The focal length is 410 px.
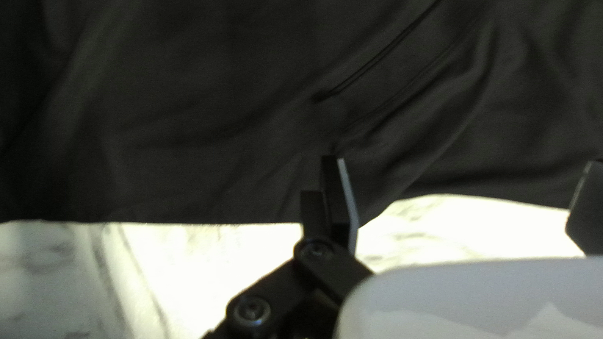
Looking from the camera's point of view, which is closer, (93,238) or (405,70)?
(405,70)

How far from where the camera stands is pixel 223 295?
397 mm

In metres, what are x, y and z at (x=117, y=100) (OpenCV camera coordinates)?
(-0.181, -0.068, 0.398)

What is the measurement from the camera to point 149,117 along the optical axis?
1.284 feet

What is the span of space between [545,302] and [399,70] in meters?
0.266

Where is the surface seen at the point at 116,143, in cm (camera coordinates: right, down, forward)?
(-18.6, -2.6, 40.5)

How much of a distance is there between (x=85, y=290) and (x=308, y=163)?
0.301 meters

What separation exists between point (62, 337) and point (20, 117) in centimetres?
25.5

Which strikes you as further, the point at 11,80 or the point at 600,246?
the point at 11,80

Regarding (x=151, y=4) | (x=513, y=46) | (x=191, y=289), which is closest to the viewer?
(x=513, y=46)

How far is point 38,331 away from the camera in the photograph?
18.58 inches

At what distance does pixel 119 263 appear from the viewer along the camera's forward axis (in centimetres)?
42.6

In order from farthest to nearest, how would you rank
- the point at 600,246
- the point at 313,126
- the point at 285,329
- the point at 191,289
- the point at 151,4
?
the point at 191,289 > the point at 151,4 > the point at 313,126 > the point at 600,246 > the point at 285,329

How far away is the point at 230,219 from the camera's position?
0.380 metres

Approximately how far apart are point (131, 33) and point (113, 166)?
0.132 metres

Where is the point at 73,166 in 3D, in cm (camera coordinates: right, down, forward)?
(-24.0, -0.3, 42.2)

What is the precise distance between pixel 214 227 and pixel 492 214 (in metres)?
0.242

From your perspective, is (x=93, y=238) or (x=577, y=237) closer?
(x=577, y=237)

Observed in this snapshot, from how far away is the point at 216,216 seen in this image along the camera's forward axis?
15.11 inches

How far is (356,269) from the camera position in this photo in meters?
0.096

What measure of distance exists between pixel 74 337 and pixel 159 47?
34.3 centimetres

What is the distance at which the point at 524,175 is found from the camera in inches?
11.77

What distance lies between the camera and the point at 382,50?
1.052ft
